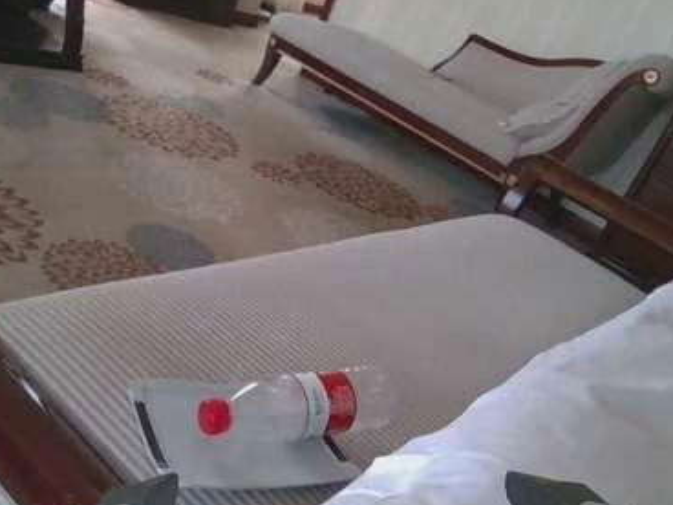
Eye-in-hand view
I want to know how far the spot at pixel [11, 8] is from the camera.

Relative to the camera, the spot at pixel [11, 8] sits at a depth of 280.1 cm.

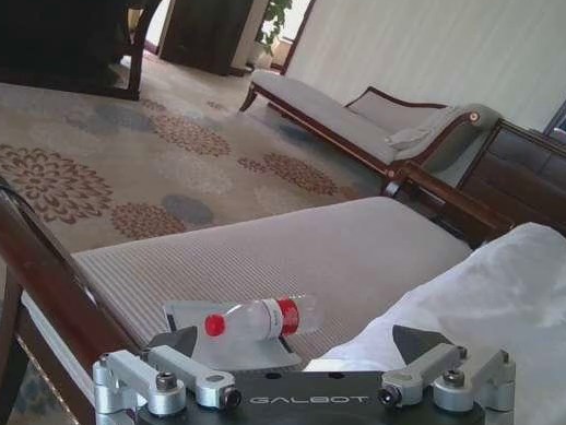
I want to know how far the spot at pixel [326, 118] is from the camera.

Relative to the camera, the spot at pixel [326, 118] sits at a depth of 327.5 cm.

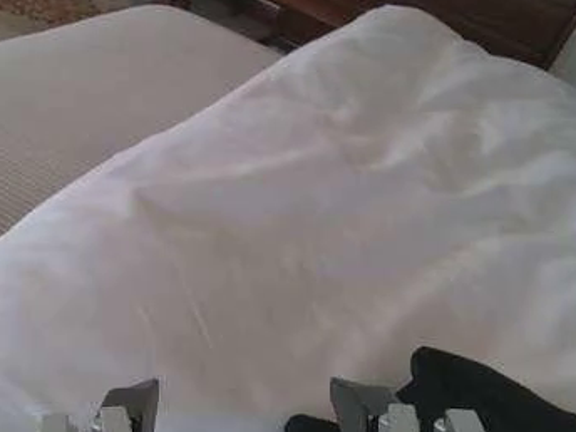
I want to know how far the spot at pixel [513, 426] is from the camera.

Relative to the camera, the spot at pixel [513, 426] sits at a depth of 34.9 cm.

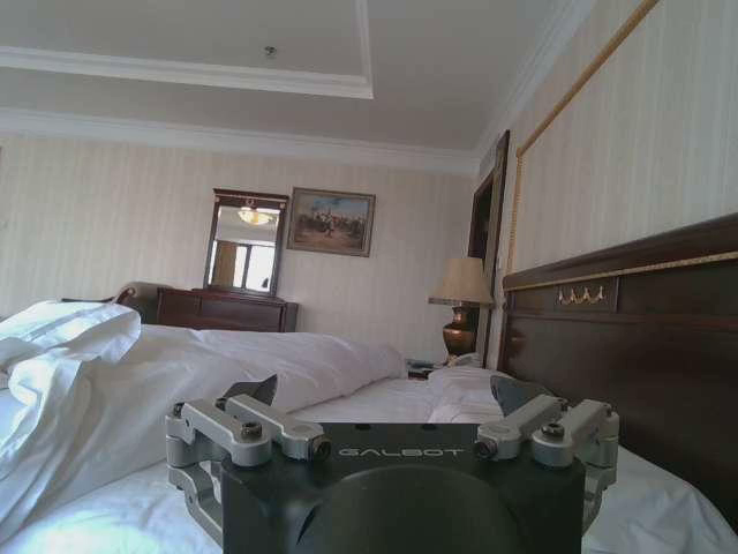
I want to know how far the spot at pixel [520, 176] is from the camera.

Relative to the camera, the spot at pixel [520, 176] sits at a depth of 267.0 cm.

